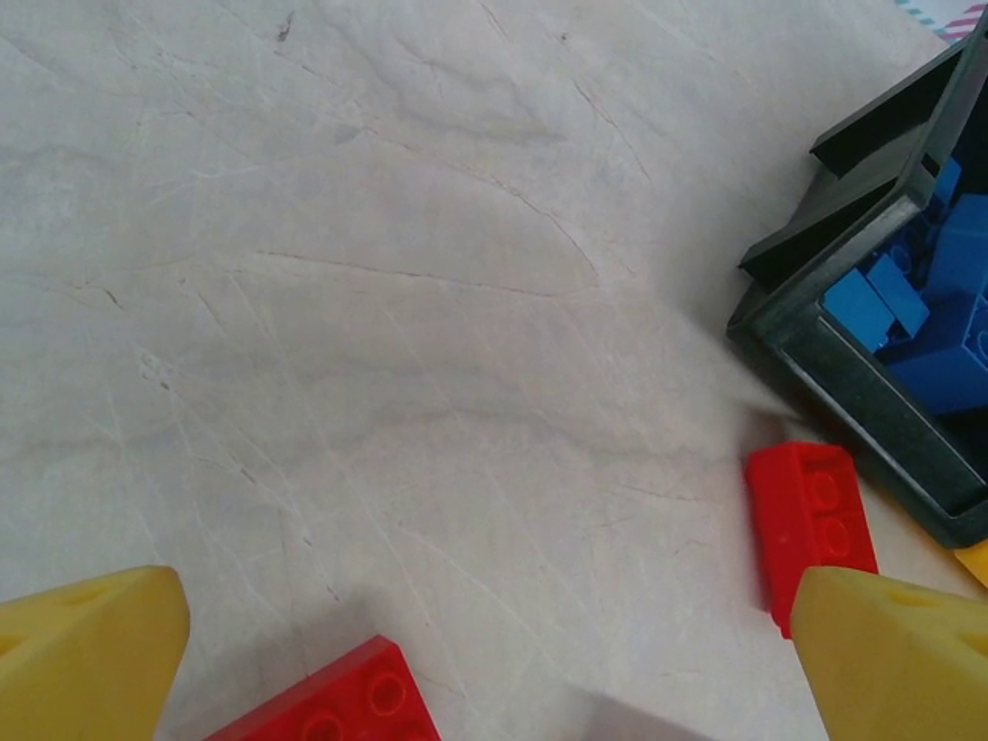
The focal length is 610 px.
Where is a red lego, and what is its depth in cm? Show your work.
Pixel: (811, 524)
Opposite edges: (760, 545), (866, 523)
Span in pixels = √((866 - 760)² + (545 - 523)²) = 108 px
Actual span ≈ 3.8 cm
Depth = focal length · actual span / span in pixels = 610 · 3.8 / 108 = 21.5 cm
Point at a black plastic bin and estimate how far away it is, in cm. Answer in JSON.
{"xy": [893, 439], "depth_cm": 20.9}
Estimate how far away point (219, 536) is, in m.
0.16
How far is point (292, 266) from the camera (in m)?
0.18
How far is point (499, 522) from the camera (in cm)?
18.6
